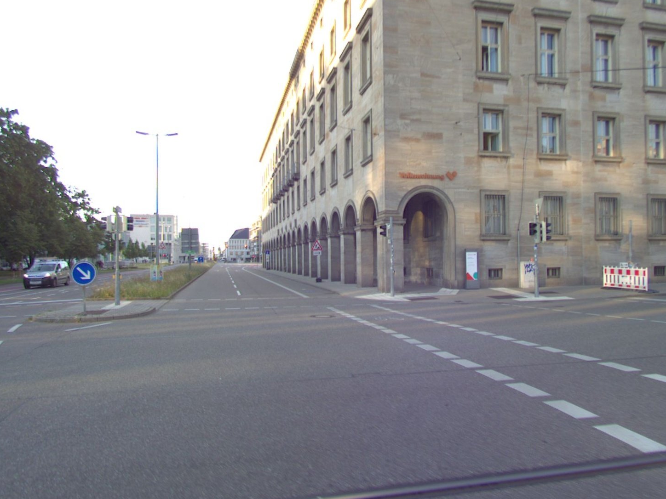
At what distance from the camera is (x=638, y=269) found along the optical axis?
68.5ft

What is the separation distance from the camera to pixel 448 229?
22.5m

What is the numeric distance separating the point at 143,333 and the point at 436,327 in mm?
6736

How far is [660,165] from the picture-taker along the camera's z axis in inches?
1005

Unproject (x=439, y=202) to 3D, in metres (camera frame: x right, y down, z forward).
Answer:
(5.26, -2.26, 22.73)

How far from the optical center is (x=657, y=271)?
25.5m

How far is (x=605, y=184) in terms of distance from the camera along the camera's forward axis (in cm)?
2458

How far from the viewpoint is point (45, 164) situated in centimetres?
6071

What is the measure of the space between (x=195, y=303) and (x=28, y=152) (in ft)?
146

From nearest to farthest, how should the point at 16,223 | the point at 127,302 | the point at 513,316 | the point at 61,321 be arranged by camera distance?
the point at 61,321 → the point at 513,316 → the point at 127,302 → the point at 16,223

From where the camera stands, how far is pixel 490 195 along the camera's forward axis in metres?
22.9

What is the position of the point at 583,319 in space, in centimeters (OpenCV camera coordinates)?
(671, 182, 1244)

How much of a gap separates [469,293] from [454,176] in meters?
5.54

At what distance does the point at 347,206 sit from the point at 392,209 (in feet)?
21.7

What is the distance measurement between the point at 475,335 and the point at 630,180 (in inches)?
825

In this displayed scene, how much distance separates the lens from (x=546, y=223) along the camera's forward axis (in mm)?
19671

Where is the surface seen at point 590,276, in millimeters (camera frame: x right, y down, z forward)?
(13454, 1383, 24279)

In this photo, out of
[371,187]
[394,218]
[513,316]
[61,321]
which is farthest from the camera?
[371,187]

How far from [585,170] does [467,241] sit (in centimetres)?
772

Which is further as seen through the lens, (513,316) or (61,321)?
(513,316)

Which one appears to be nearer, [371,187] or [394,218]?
[394,218]

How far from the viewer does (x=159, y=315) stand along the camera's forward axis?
13.9 meters

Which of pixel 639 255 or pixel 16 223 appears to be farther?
pixel 16 223
